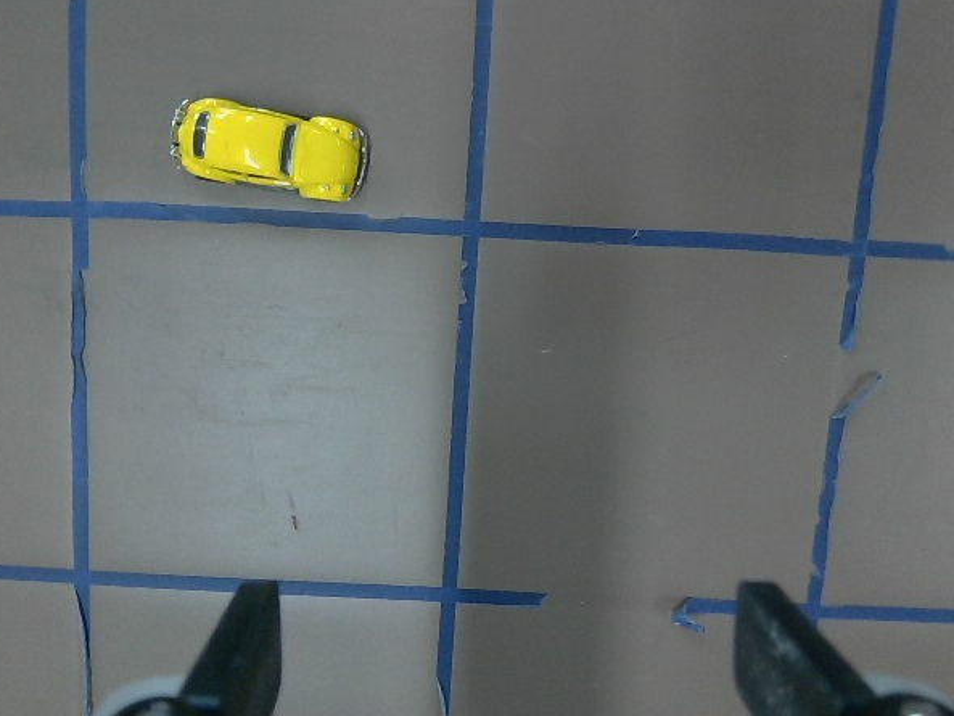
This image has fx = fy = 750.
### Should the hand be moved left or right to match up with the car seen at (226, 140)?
left

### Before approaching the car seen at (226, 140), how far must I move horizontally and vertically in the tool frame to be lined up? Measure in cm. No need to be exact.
left 14 cm; up 13 cm

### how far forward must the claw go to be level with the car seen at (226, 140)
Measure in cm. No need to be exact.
around 27 cm

